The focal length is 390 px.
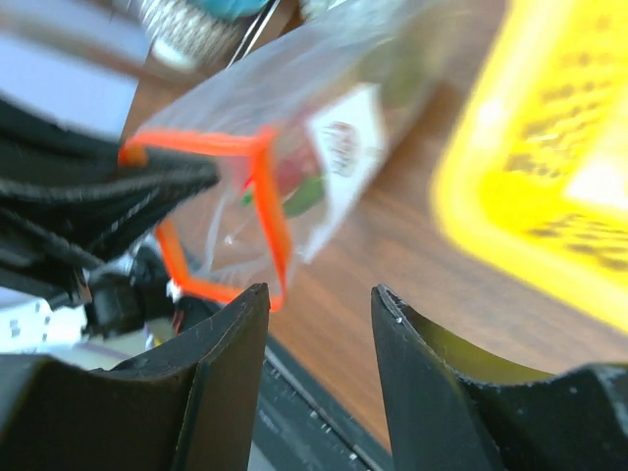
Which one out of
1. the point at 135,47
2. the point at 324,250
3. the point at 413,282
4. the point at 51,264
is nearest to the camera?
the point at 51,264

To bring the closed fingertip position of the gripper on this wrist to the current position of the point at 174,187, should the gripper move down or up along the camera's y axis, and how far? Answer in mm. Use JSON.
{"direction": "up", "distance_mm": 47}

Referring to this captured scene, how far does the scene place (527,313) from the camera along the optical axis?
0.350 meters

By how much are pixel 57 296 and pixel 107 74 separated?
534 mm

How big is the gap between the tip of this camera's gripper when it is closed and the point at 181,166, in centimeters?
11.1

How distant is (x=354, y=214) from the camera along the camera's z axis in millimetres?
433

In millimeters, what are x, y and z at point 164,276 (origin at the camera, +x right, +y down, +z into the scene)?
(-244, 54, 595)

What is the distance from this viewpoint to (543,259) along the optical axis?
14.7cm

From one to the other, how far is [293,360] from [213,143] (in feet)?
1.274

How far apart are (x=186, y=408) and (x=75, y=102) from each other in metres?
0.677

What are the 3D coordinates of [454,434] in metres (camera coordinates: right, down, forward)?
(0.021, 0.030, 0.060)

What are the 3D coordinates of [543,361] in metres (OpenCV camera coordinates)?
(0.200, 0.108, 0.345)

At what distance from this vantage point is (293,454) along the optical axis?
49.7 centimetres

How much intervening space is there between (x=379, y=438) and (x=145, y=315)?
13.72 inches

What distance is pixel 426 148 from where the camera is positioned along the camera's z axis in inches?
15.23

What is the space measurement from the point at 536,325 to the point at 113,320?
18.75 inches

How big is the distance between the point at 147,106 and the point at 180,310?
12.80 inches

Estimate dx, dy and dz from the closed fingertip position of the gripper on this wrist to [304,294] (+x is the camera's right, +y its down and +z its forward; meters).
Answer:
(-0.020, 0.048, 0.327)

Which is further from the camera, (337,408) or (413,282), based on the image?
(337,408)

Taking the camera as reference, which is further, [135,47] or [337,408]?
[135,47]

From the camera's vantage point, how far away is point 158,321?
0.562 meters

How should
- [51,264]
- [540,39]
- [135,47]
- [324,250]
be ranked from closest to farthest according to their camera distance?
[540,39], [51,264], [324,250], [135,47]

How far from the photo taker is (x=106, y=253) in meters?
0.210

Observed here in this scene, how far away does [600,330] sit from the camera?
0.322m

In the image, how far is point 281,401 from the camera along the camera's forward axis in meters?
0.504

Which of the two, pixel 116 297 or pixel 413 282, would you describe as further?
pixel 116 297

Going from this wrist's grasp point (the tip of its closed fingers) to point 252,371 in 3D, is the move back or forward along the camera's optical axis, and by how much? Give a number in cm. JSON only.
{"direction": "back", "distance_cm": 3.4}
